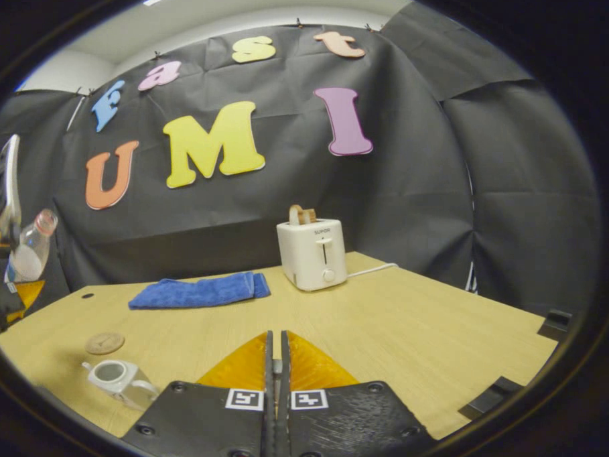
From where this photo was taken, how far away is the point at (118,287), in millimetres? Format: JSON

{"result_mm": 595}

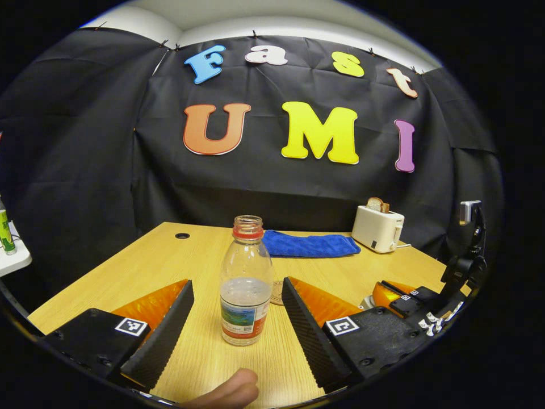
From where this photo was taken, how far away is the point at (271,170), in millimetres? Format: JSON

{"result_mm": 688}

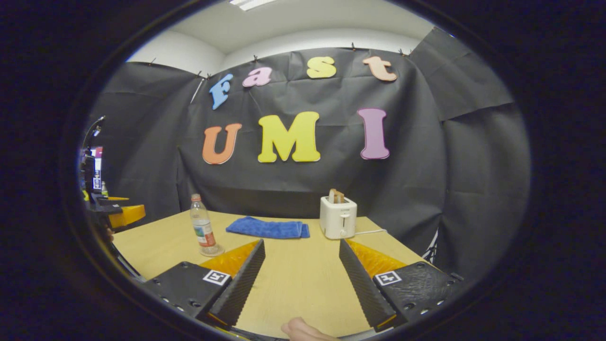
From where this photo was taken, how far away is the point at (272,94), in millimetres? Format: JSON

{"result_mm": 861}

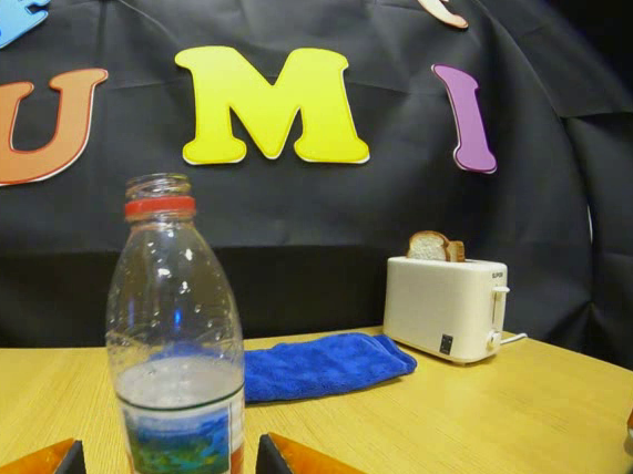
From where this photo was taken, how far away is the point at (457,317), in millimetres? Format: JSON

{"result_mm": 466}

